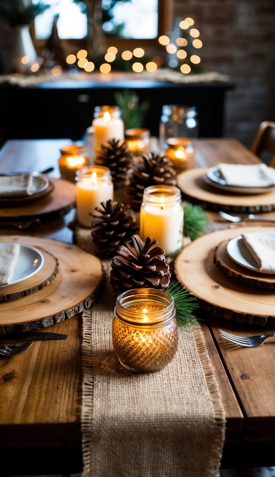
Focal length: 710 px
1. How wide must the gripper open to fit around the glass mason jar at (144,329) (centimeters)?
7.9 cm.
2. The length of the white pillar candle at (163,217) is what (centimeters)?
11.5 cm.
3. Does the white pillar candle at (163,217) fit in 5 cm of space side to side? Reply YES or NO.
NO.
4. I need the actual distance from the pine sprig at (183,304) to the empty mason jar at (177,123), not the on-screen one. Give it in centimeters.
85.0 cm.
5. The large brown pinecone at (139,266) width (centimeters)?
7.8 cm.
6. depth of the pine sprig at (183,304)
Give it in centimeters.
96.3 cm.
